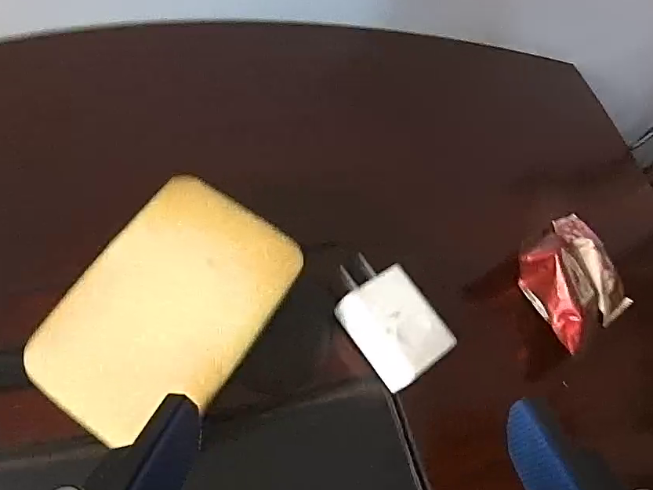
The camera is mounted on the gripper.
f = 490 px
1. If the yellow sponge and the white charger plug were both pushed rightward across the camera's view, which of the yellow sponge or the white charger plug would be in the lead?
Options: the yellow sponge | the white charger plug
the white charger plug
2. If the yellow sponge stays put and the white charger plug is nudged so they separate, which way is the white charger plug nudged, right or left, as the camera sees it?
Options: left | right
right
